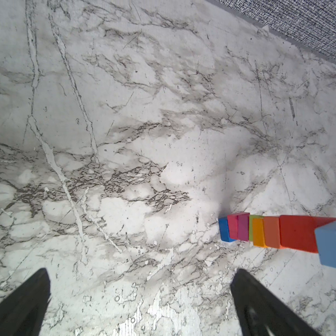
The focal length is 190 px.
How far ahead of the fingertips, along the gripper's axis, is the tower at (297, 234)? 69 mm
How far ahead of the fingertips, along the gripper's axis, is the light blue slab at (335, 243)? 48 mm
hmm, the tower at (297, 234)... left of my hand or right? Right
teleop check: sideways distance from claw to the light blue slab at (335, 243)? Right: 158 mm
